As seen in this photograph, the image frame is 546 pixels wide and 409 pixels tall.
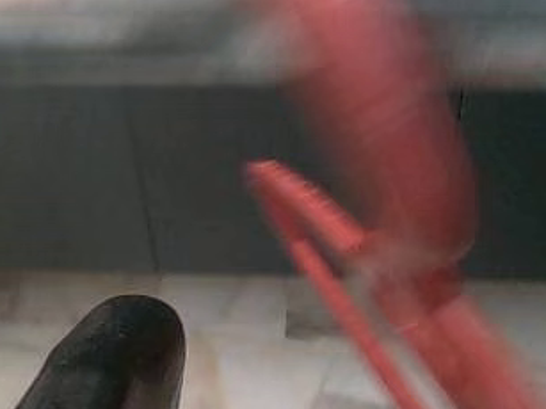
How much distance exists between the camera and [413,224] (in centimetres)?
8.1

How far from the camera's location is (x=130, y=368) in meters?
0.077

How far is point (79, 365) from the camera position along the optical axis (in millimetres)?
76

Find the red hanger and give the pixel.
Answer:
[422,303]

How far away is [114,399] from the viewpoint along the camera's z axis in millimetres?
71

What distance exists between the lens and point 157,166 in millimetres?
890

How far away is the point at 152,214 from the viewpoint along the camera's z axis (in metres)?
0.937

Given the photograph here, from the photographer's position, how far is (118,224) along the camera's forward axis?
954 mm
